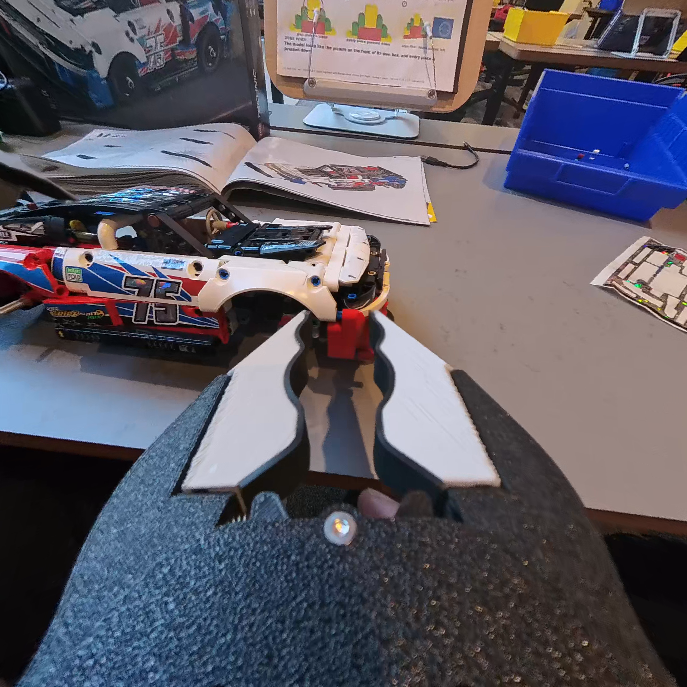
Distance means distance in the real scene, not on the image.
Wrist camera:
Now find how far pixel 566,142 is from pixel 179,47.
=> 67.4 cm
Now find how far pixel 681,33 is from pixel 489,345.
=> 223.1 cm
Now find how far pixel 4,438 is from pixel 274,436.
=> 21.4 cm
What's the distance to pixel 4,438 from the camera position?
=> 17.3 cm
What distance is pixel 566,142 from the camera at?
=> 55.3 cm
